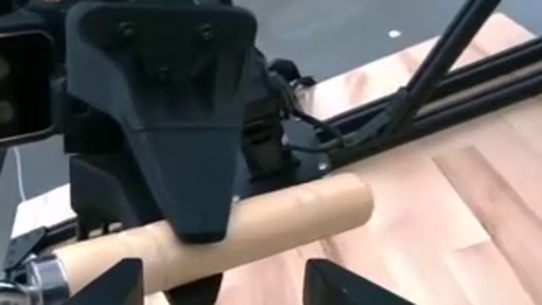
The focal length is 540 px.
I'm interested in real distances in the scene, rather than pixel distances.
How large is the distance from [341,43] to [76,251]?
2615mm

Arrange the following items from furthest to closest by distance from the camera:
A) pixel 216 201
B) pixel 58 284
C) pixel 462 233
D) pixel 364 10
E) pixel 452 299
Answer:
pixel 364 10, pixel 462 233, pixel 452 299, pixel 216 201, pixel 58 284

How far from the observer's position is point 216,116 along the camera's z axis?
157 mm

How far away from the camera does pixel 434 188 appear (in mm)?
596

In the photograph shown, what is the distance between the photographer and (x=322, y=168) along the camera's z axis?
2.086 ft

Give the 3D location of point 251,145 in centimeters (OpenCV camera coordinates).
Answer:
(-2.5, -0.7, 62.6)

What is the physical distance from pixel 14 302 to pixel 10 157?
9.988 ft

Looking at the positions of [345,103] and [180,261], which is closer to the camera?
[180,261]

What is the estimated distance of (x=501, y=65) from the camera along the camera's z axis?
690 millimetres

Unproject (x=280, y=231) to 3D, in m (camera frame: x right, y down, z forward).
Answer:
(0.002, 0.021, 0.145)

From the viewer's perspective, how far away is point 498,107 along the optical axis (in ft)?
2.174

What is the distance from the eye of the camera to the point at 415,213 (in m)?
0.576

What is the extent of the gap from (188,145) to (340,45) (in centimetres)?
257.0

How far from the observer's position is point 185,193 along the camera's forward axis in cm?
13.4

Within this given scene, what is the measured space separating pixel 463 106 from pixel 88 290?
631 mm

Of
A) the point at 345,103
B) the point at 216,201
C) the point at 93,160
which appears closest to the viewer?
the point at 216,201

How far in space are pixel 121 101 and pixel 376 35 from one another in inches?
100.79

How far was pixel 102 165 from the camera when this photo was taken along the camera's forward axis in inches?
7.29

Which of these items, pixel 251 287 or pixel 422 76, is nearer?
pixel 251 287

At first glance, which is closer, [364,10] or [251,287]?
[251,287]

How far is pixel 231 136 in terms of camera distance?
153 millimetres

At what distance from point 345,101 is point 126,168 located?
1.945 feet

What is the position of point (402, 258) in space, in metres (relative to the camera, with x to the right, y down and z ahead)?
(0.124, 0.103, 0.537)
